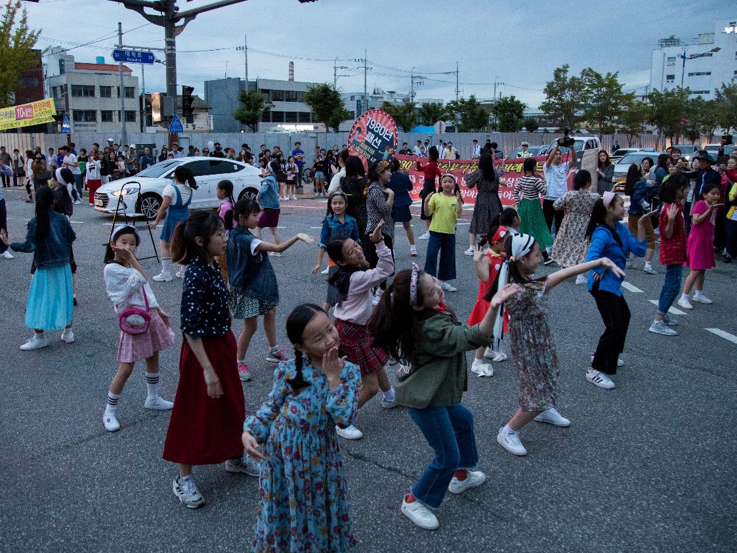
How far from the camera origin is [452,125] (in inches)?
2075

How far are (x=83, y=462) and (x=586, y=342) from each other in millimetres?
4827

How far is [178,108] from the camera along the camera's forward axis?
60.9 ft

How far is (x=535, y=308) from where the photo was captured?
158 inches

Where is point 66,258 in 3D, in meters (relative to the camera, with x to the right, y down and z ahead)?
(-2.99, -0.18, 6.24)

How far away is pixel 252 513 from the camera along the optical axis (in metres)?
3.52

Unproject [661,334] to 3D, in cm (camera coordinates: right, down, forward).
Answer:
(323, 64, 682)

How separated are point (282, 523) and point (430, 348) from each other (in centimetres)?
108

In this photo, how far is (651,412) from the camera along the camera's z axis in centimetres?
487

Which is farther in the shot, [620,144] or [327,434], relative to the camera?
[620,144]

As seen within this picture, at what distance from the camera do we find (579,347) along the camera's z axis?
6.37m

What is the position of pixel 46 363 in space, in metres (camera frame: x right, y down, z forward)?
(-3.05, 0.83, 5.99)

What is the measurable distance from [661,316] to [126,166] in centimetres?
2292

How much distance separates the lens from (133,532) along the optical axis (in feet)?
11.1

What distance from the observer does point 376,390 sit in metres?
4.43

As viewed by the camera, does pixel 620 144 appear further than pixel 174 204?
Yes

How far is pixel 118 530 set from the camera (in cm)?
340

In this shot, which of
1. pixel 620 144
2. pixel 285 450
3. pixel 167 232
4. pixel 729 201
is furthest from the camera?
pixel 620 144

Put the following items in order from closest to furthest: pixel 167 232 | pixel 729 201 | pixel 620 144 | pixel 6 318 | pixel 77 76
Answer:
pixel 6 318 → pixel 167 232 → pixel 729 201 → pixel 620 144 → pixel 77 76

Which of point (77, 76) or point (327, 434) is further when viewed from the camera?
point (77, 76)

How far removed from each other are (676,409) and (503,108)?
49.8 metres

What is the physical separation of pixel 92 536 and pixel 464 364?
219cm

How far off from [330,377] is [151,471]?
2.08 m
